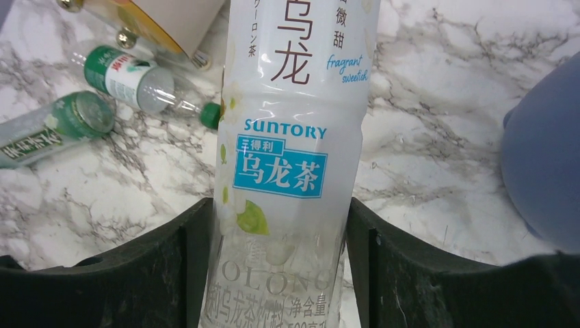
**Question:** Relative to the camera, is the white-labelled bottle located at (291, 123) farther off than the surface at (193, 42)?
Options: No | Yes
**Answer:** No

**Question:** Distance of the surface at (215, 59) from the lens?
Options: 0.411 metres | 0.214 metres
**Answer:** 0.411 metres

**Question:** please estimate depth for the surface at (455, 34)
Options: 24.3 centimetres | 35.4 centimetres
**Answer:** 35.4 centimetres

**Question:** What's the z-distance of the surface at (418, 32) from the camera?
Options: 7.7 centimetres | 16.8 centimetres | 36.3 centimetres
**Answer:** 36.3 centimetres

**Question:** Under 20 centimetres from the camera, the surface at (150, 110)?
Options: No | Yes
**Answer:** No

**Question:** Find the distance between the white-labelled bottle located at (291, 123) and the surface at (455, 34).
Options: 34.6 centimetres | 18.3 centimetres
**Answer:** 34.6 centimetres

